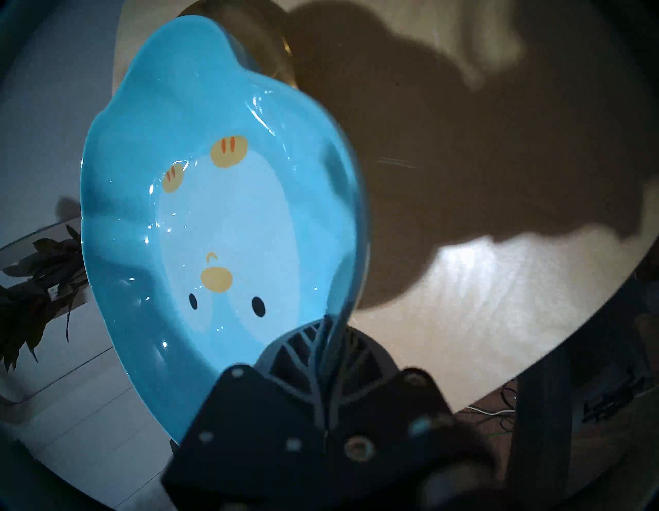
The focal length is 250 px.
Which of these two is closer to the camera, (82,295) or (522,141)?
(522,141)

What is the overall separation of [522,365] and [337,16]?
0.239 meters

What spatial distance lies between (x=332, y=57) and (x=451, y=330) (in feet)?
0.610

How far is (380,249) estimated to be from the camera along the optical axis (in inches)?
6.59

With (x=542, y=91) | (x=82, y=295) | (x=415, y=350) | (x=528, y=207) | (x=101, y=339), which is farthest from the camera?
(x=101, y=339)

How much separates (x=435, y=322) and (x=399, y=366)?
0.190ft

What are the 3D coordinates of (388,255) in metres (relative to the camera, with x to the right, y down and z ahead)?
(0.042, 0.000, 0.166)

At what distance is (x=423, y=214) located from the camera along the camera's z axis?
0.468 feet

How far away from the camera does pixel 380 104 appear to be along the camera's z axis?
0.131 metres

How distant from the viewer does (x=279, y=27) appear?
0.466ft

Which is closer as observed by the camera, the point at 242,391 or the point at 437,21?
the point at 242,391

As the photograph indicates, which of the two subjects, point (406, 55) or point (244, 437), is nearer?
point (244, 437)

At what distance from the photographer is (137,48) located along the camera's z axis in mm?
233

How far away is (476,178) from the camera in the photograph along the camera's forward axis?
0.120 meters

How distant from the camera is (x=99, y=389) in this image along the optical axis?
1.713m

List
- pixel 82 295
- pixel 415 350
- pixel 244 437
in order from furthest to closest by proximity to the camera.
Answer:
pixel 82 295
pixel 415 350
pixel 244 437

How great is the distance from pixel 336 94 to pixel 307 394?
0.507 ft

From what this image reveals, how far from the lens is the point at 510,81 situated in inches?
3.69

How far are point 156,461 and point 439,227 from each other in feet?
8.967

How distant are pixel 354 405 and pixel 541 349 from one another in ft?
0.464

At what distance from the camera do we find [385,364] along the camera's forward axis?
0.246 ft

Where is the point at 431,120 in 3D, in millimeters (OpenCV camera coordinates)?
(54, -69, 121)

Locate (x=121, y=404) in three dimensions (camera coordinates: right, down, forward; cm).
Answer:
(-184.7, 134.7, 185.9)
